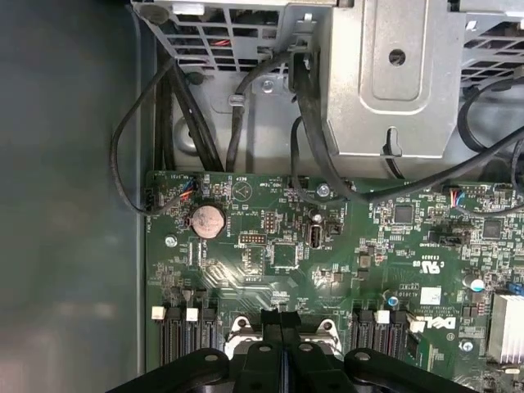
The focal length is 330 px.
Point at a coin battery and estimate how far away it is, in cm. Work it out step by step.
Location: (205, 219)
Edge pixels: (196, 210), (219, 233)
Size in pixels = √((219 − 196)² + (233 − 210)²) = 33 px
True size ≈ 2.0 cm
Distance = focal length × true size / size in pixels = 330 × 2.0 / 33 = 20.0 cm
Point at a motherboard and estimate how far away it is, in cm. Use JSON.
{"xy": [246, 274], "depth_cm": 20.9}
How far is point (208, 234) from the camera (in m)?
0.200
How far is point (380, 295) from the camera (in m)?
0.211
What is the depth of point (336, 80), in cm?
11.8
